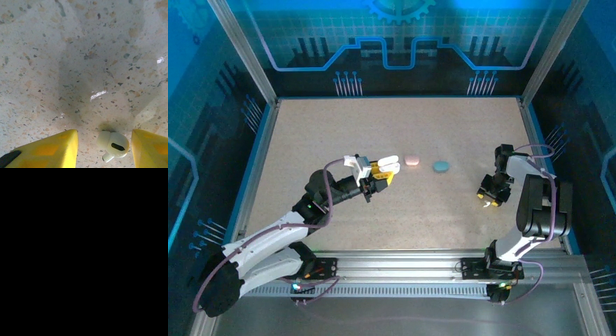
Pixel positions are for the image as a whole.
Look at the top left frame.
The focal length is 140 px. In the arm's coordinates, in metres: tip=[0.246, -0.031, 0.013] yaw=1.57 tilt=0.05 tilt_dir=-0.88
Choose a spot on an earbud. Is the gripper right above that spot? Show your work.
Earbud: at (112, 144)
Where the gripper would land: (104, 136)
Offset right in the picture ≈ 0.005 m
Offset up in the picture ≈ -0.001 m
Picture right, in the arm's axes = (cos(yaw), sin(yaw)) = (cos(1.57), sin(1.57)) = (0.001, 1.000)
Picture up, in the arm's axes = (-sin(yaw), cos(yaw)) = (-1.000, 0.001)
Move = offset right · picture right + offset up · picture up = 0.005 · (0.001, 1.000) + (-0.001) · (-1.000, 0.001) = (0.001, 0.005) m
Target = tip + move = (0.246, -0.031) + (0.001, 0.005) = (0.247, -0.026) m
Distance to move = √(0.001² + 0.005²) = 0.005 m
Lined up (within 0.02 m)? 0.005 < 0.02, so yes
